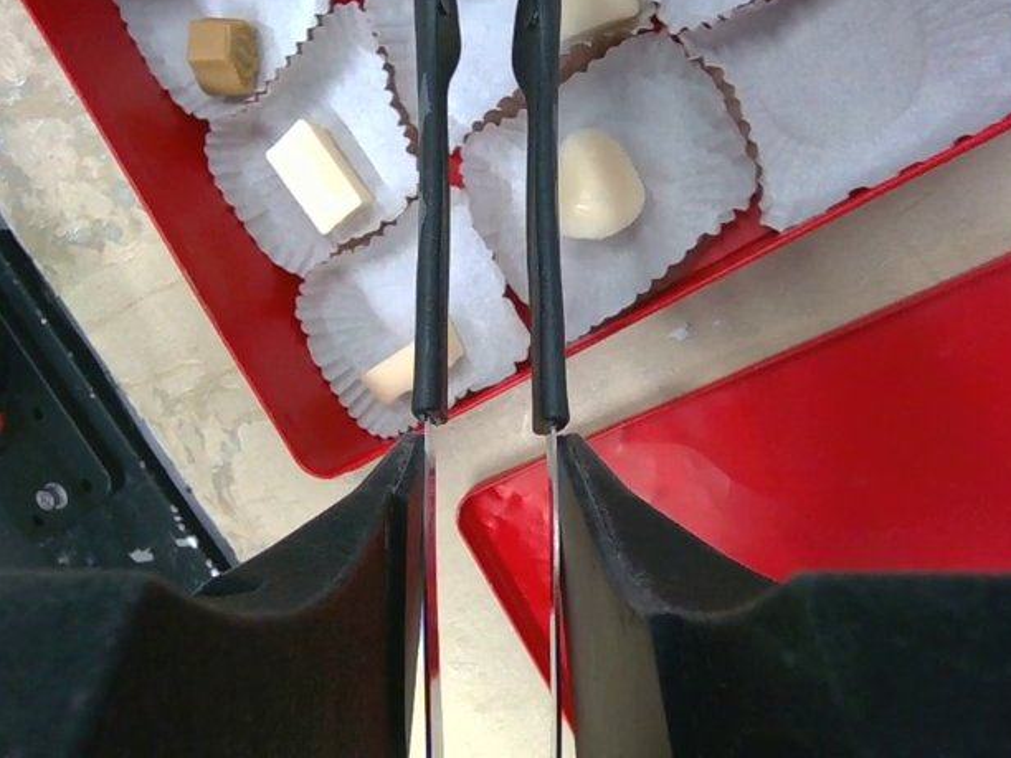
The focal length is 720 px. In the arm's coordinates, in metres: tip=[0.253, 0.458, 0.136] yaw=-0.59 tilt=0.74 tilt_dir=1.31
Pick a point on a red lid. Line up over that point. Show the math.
Red lid: at (957, 440)
Going straight down, the gripper lands at: (590, 351)
Gap right in the image: about 0.122 m
Gap up in the image: about -0.023 m
Image right, in the arm's axes = (cos(yaw), sin(yaw)) = (cos(-0.59), sin(-0.59)) = (0.831, -0.556)
Image up, in the arm's axes = (-sin(yaw), cos(yaw)) = (0.556, 0.831)
Move = gap right * image right + gap up * image up = 0.122 * (0.831, -0.556) + (-0.023) * (0.556, 0.831) = (0.089, -0.087) m
Goal = tip + move = (0.253, 0.458) + (0.089, -0.087) = (0.342, 0.371) m
Distance to move = sqrt(0.089^2 + (-0.087)^2) = 0.124 m
Lined up already (within 0.02 m)? 0.124 >= 0.02, so no
